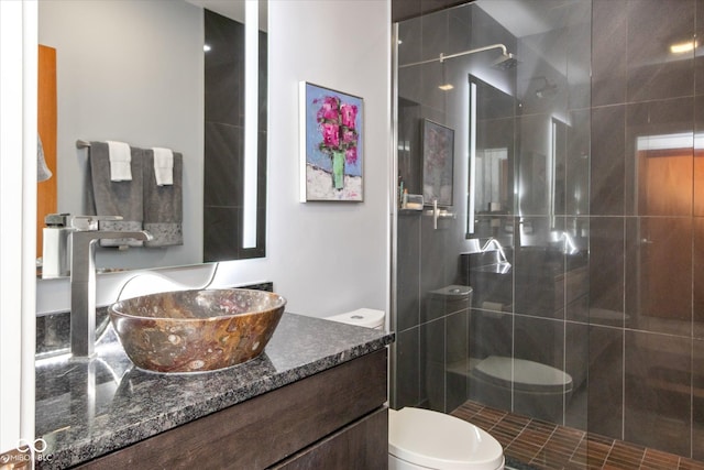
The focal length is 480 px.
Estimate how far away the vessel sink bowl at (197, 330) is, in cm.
94.7
